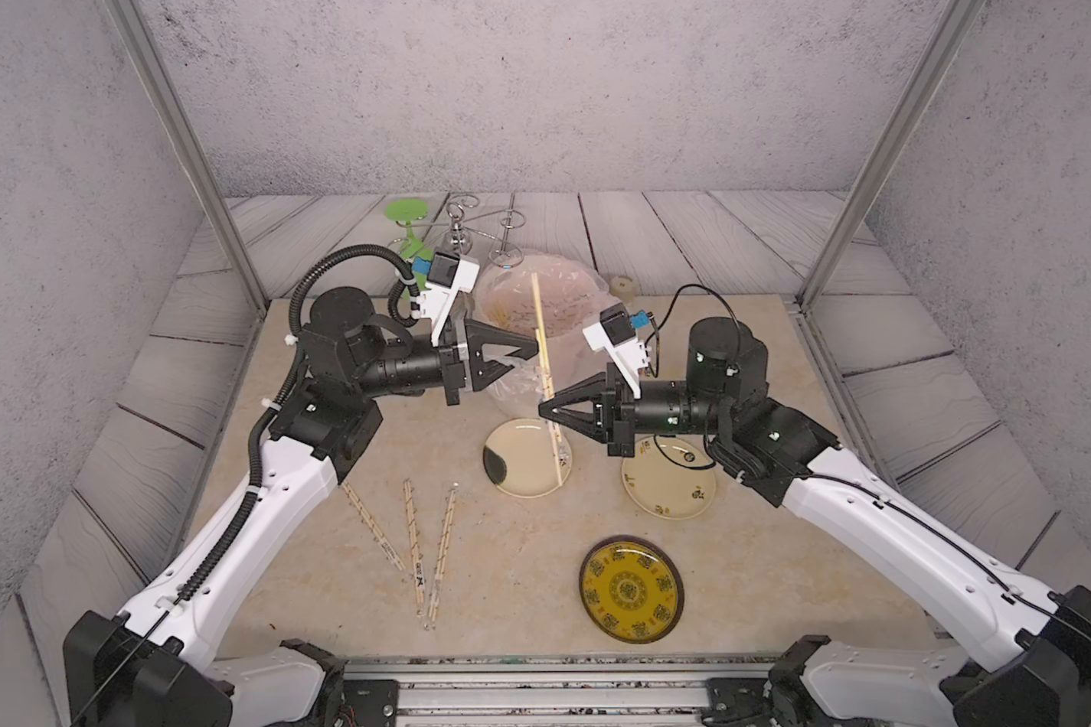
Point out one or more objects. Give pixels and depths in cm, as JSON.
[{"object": "wrapped chopsticks pair three", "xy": [430, 616], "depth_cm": 82.3}, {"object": "wrapped chopsticks pair two", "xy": [412, 530], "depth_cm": 90.7}, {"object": "wrapped chopsticks pair one", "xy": [356, 500], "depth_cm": 93.9}, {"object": "yellow patterned round plate", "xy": [632, 588], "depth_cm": 85.0}, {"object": "base mounting rail", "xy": [466, 700], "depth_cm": 76.5}]
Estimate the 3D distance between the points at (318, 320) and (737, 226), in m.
0.91
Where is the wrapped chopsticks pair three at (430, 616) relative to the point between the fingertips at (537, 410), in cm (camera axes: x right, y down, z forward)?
-14.1, 31.5, 18.8
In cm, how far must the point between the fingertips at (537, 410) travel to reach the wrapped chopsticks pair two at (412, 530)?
39.5
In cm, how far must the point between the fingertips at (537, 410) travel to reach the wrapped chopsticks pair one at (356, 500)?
45.0
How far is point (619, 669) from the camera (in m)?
0.81
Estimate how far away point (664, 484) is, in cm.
94.4
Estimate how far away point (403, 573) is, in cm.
86.5
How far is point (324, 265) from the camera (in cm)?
47.7
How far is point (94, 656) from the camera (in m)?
0.39
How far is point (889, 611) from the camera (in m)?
0.83
